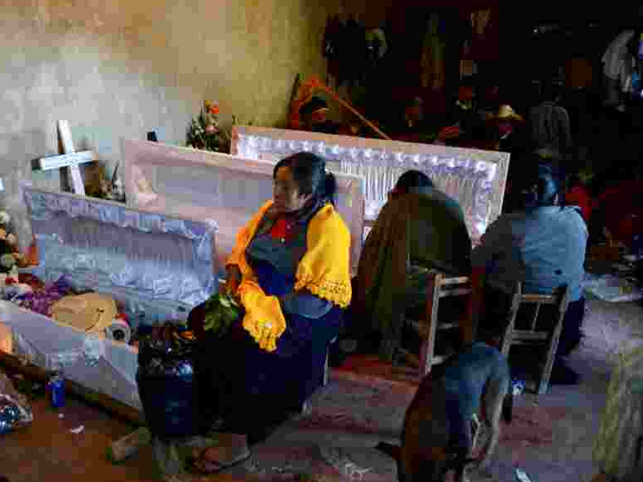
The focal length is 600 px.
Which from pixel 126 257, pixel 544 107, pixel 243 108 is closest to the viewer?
pixel 126 257

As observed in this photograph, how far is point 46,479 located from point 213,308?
1.10 metres

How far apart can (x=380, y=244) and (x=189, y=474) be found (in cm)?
171

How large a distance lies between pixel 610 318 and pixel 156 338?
3.70 m

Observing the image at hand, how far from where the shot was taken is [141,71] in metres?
5.84

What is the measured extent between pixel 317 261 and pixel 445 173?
2085 millimetres

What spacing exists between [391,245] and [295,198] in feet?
2.94

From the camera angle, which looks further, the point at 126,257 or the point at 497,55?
the point at 497,55

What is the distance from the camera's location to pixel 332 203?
3155 millimetres

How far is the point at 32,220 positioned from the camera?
12.1 feet

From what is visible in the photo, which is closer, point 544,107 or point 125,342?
point 125,342

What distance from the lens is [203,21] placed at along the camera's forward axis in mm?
6621

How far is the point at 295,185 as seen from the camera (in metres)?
2.95

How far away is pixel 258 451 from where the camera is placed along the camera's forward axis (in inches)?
117

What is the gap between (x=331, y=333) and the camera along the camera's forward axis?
126 inches

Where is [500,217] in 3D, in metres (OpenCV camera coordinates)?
(1.04, -0.14, 3.54)

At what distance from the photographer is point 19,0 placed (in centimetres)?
447

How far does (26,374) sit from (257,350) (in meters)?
1.61

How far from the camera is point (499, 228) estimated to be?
3496 mm

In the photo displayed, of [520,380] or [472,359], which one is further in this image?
[520,380]

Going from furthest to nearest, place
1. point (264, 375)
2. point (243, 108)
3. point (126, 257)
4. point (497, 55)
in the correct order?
point (497, 55) → point (243, 108) → point (126, 257) → point (264, 375)

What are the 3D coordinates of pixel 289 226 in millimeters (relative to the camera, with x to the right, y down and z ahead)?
(-164, -75, 3070)

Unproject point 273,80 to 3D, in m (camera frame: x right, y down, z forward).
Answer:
(-0.68, -2.24, 8.28)
